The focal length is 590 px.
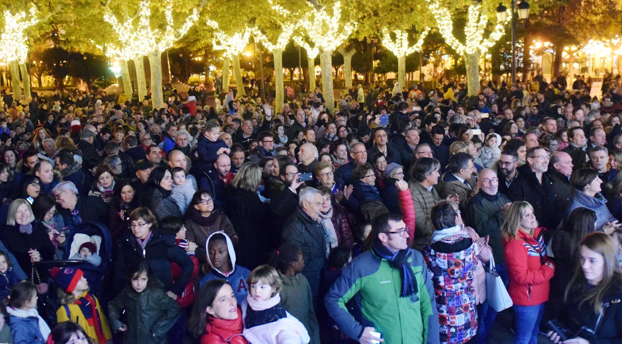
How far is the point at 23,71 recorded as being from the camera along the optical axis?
33531 mm

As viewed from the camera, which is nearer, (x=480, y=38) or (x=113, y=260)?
(x=113, y=260)

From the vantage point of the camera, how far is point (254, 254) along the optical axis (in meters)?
6.26

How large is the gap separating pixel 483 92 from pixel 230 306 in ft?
59.3

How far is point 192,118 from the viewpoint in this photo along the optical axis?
51.7 feet

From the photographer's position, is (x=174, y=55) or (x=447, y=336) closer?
(x=447, y=336)

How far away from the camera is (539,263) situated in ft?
16.6

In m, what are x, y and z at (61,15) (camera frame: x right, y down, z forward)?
(-13.45, -8.44, 31.83)

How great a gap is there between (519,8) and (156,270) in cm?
1572

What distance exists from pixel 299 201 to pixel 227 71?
33.7 metres

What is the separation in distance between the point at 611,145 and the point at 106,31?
2581 centimetres

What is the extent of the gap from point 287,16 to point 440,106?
357 inches

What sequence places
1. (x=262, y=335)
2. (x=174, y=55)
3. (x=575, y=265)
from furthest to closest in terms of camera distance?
(x=174, y=55) → (x=575, y=265) → (x=262, y=335)

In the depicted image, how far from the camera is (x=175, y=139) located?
11.1 metres

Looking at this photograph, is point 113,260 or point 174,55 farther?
point 174,55

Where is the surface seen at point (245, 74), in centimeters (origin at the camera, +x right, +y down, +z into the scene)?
(-675, -1005, 6072)

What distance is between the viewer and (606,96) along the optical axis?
57.3ft

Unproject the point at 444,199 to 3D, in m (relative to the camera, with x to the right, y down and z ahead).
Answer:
(1.47, 0.30, 6.50)

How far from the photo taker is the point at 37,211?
6086 millimetres

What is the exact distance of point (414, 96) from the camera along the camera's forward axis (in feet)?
70.2

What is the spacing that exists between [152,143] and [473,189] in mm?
5989

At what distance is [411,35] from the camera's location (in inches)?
1532

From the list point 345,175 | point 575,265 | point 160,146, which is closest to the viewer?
point 575,265
